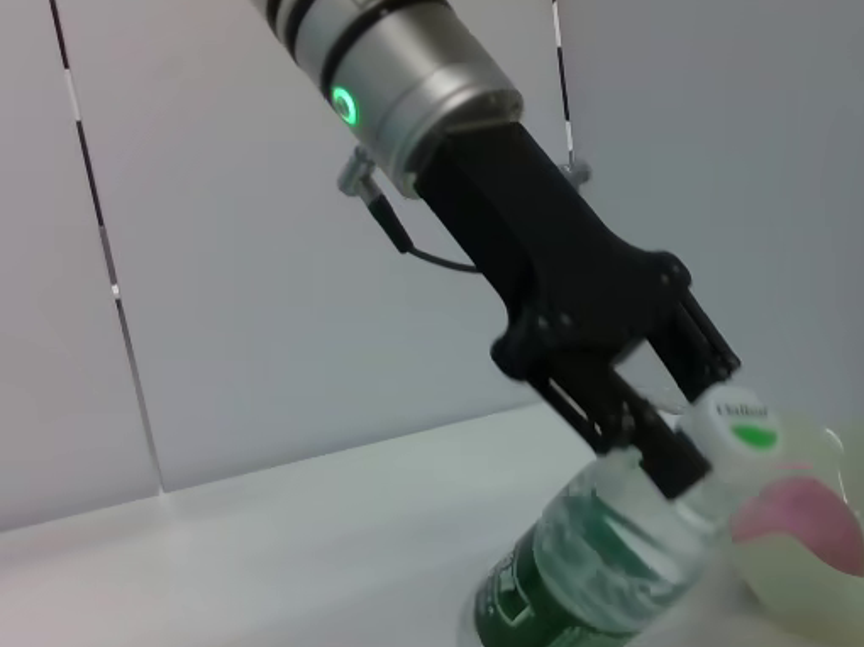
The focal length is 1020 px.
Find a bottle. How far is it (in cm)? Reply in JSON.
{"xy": [615, 552], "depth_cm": 36.9}
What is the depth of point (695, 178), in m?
0.78
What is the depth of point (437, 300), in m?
0.91
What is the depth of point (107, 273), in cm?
79.3
